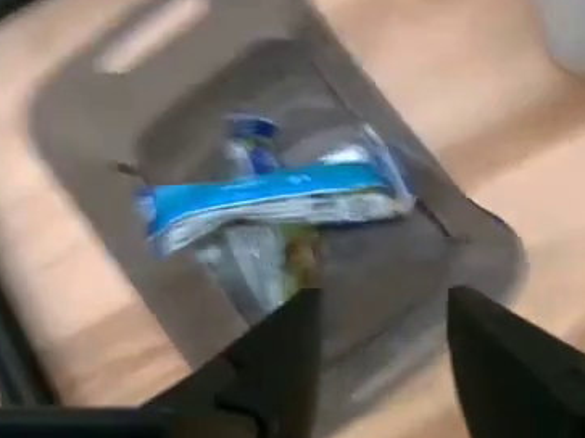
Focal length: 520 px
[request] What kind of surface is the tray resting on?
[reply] The tray is resting on a light wood-look surface.
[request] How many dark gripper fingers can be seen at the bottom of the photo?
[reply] Two dark gripper fingers can be seen.
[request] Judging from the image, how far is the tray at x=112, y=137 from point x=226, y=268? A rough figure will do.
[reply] approx 4in
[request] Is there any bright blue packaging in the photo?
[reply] Yes, there is.
